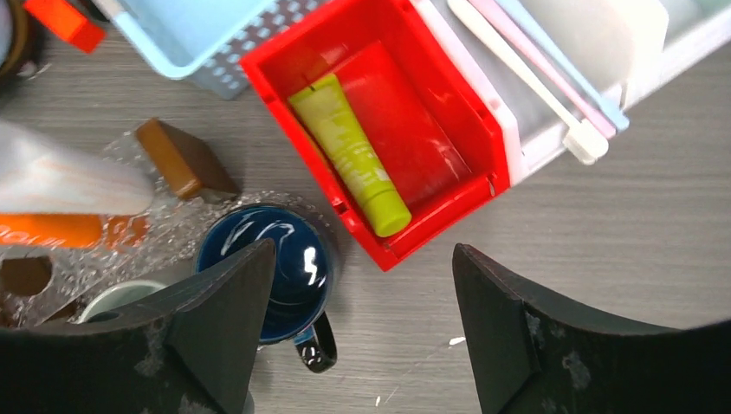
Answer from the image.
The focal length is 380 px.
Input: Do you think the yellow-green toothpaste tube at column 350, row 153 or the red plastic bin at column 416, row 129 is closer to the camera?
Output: yellow-green toothpaste tube
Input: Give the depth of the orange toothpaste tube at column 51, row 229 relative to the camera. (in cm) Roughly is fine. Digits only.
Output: 23
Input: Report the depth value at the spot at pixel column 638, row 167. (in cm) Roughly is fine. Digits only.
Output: 32
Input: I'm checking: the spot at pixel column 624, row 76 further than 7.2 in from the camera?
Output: yes
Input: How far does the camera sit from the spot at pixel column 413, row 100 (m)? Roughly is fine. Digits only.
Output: 0.32
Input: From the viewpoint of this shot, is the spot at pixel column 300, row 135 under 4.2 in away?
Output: no
